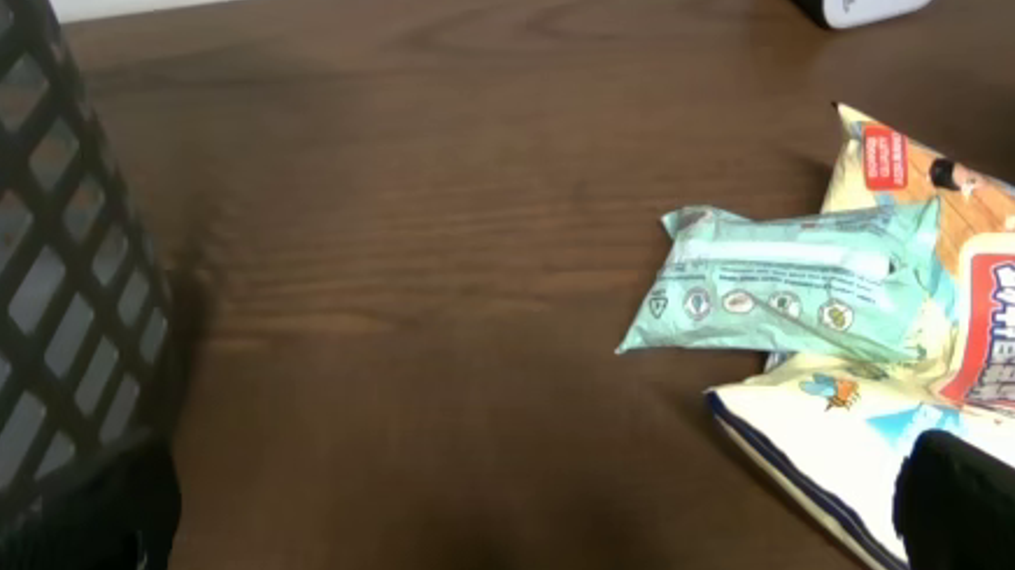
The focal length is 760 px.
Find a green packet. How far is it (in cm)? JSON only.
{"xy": [801, 285], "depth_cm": 28.4}
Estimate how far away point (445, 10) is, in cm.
55.4
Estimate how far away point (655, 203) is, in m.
0.393
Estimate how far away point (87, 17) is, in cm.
60.0
